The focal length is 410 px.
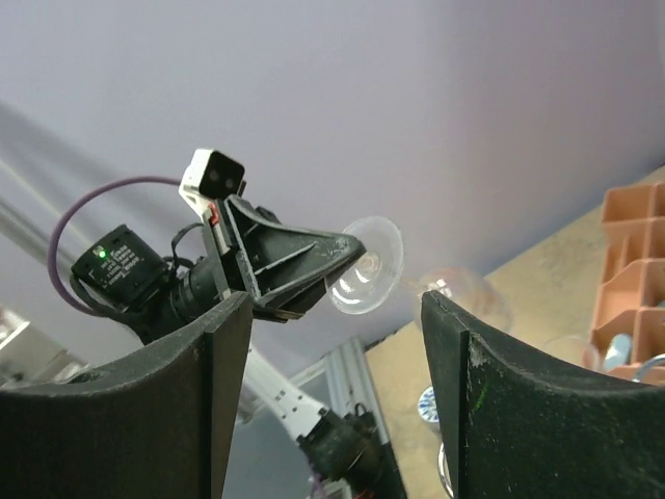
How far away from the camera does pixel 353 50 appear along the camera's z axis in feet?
2.047

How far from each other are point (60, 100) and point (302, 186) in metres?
0.404

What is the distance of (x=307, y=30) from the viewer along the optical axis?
605mm

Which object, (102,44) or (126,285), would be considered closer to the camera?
(126,285)

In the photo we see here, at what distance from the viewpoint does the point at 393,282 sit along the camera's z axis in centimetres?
26.3

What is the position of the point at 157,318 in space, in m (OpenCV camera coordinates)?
(-0.150, 0.052, 0.335)

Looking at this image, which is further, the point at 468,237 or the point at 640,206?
the point at 468,237

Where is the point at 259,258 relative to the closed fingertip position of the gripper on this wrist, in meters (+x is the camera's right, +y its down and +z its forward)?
(-0.059, -0.013, 0.159)

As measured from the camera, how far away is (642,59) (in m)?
0.689

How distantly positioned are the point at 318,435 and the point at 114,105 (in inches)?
23.26

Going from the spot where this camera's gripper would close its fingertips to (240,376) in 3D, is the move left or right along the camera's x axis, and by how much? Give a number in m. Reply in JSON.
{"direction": "left", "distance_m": 0.031}

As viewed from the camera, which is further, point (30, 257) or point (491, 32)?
point (30, 257)

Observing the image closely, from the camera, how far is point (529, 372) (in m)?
0.075

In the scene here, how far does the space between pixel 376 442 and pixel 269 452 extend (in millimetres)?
262

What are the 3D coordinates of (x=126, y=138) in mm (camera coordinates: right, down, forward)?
(-351, -191, 666)

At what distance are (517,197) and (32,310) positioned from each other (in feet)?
3.244

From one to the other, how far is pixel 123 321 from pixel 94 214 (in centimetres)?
51.1

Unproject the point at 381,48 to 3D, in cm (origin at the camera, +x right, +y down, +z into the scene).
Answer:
(6.6, -31.9, 62.7)

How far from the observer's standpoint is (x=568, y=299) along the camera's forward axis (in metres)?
0.659

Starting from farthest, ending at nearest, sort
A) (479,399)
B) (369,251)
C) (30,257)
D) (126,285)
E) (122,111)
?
(30,257), (122,111), (126,285), (369,251), (479,399)

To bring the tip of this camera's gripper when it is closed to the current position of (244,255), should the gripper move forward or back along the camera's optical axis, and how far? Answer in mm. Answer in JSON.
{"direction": "forward", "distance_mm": 154}

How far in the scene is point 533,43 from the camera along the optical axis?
0.652 m

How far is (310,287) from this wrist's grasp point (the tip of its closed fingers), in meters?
0.151

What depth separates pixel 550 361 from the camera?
83mm

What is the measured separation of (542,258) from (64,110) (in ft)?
2.811

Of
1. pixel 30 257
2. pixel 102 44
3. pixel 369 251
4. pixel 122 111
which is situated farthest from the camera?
pixel 30 257

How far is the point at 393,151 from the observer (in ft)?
2.309
